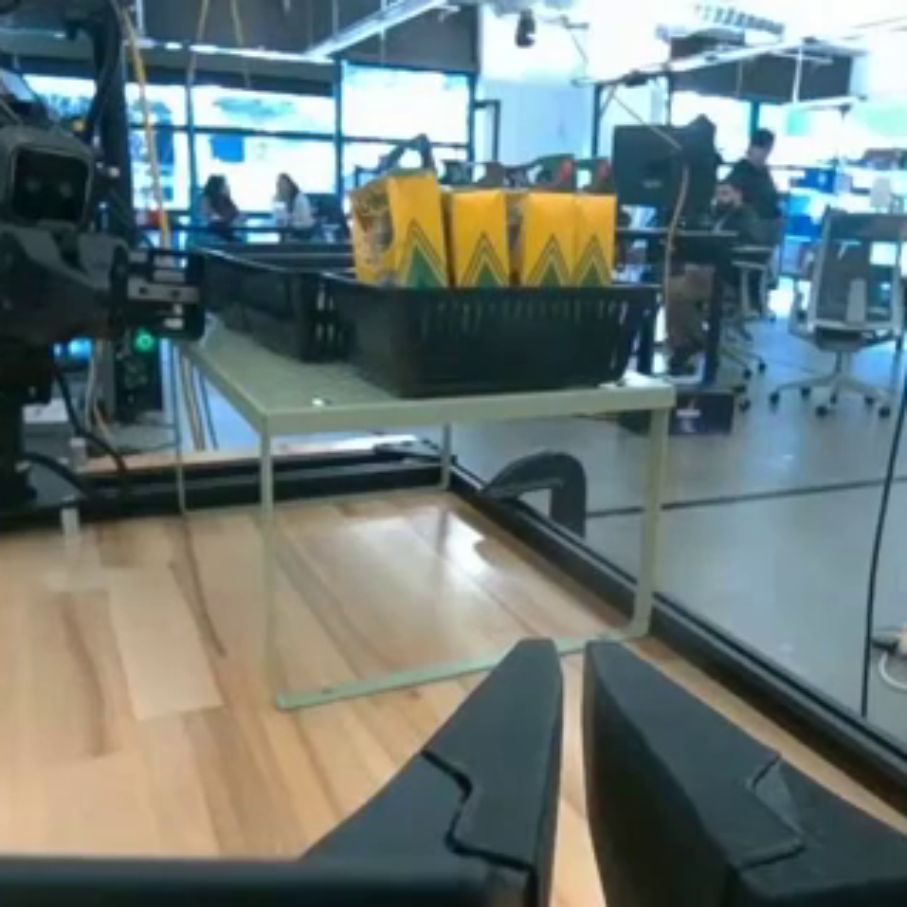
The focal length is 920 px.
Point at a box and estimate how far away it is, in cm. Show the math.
Location: (399, 217)
Edge pixels: (394, 175), (401, 286)
Size in pixels = √((401 - 394)² + (286 - 175)²) = 111 px
Physical size ≈ 5.1 cm
Distance = focal length · physical size / size in pixels = 920 · 5.1 / 111 = 42.3 cm
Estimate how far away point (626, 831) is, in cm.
7.8
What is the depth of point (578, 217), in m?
0.47
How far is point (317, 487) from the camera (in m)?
0.79
